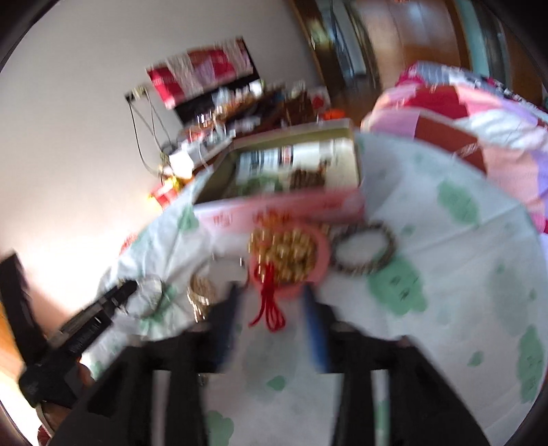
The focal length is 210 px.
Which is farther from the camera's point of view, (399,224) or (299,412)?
(399,224)

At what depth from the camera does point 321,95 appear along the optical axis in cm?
218.6

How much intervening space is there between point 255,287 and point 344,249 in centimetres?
8.7

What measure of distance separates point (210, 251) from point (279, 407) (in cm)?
18.3

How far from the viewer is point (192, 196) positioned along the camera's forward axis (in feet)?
1.11

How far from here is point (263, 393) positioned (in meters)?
0.12

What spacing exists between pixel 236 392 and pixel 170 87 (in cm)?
152.7

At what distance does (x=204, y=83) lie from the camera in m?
1.19

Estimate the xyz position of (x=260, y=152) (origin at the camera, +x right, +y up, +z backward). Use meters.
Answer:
(-0.011, 0.132, -0.323)

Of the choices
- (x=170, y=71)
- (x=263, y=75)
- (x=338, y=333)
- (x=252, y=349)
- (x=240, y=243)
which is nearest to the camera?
(x=338, y=333)

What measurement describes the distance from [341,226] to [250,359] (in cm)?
14.5

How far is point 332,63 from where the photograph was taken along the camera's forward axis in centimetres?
238.6

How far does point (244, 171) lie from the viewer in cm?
32.9

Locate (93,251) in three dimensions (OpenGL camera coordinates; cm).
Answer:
(-122.5, -12.4, -109.9)

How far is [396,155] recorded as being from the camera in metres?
0.23

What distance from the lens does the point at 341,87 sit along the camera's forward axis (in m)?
2.70

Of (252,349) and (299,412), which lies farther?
(252,349)

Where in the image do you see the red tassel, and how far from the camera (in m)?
(269,309), 0.153 m
